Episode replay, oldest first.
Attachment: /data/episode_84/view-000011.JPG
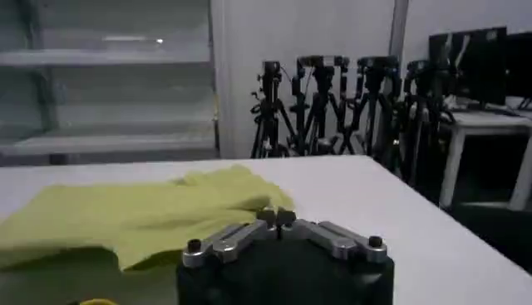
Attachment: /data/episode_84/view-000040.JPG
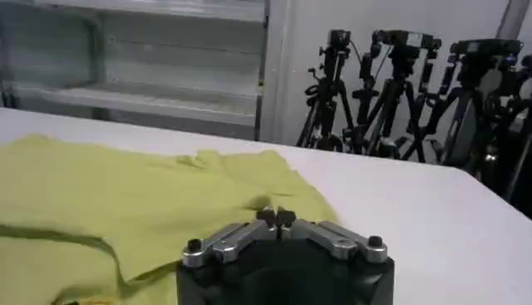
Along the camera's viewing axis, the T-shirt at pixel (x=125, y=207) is 0.31m out.
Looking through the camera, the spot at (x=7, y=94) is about 1.03m away.
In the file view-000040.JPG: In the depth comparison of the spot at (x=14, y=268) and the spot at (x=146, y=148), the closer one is the spot at (x=14, y=268).
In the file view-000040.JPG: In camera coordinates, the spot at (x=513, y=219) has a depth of 0.37m.
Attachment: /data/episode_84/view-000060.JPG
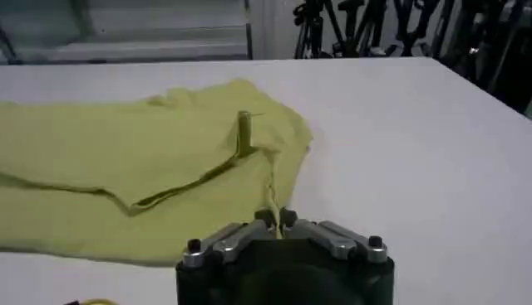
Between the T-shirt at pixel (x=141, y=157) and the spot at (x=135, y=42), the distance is 1.09m.
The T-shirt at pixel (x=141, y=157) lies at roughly 0.32m from the camera.
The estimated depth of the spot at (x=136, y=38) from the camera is 1.27m.
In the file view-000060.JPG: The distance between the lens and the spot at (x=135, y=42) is 1.19m.
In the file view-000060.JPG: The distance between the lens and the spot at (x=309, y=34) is 1.09m.
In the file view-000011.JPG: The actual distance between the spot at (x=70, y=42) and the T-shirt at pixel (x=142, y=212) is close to 1.40m.
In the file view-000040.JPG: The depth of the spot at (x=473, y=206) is 0.40m.
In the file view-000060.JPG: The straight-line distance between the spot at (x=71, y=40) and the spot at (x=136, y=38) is 0.36m.
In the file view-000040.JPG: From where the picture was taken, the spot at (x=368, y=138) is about 1.15m away.
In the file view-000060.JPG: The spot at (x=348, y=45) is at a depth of 1.15m.
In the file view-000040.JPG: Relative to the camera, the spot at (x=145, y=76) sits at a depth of 1.42m.
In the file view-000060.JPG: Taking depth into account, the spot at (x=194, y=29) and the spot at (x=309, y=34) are 0.62m apart.
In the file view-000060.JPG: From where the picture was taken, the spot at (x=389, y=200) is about 0.25m away.
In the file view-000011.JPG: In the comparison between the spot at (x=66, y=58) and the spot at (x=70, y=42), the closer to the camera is the spot at (x=66, y=58).
